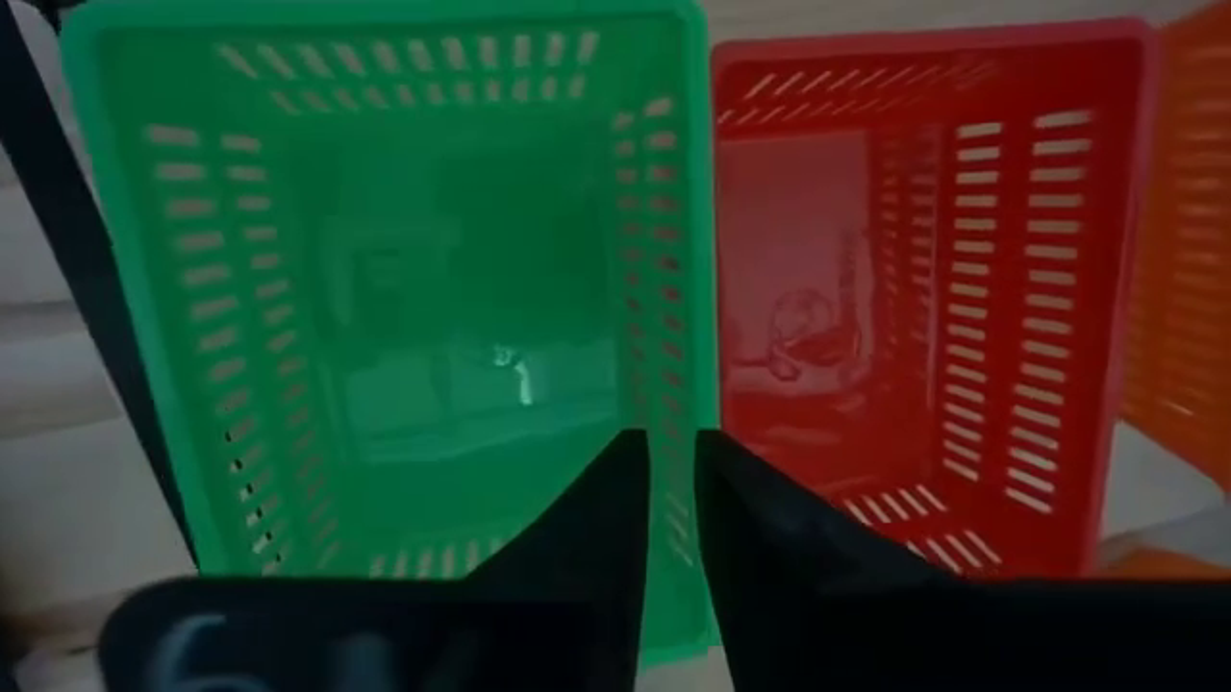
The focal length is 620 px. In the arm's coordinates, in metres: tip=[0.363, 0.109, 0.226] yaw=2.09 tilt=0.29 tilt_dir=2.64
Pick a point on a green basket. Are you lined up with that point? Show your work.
Green basket: pixel (404, 173)
Where the gripper would land: (558, 330)
Gap right in the picture ≈ -0.054 m
Gap up in the picture ≈ 0.059 m
Picture right, in the arm's axes = (cos(yaw), sin(yaw)) = (cos(2.09), sin(2.09)) = (-0.496, 0.868)
Picture up, in the arm's axes = (-sin(yaw), cos(yaw)) = (-0.868, -0.496)
Move = gap right * picture right + gap up * picture up = -0.054 * (-0.496, 0.868) + 0.059 * (-0.868, -0.496) = (-0.024, -0.076) m
Goal = tip + move = (0.363, 0.109) + (-0.024, -0.076) = (0.339, 0.033) m
Distance to move = sqrt((-0.024)^2 + (-0.076)^2) = 0.080 m
Lined up (within 0.02 m)? 0.080 >= 0.02, so no
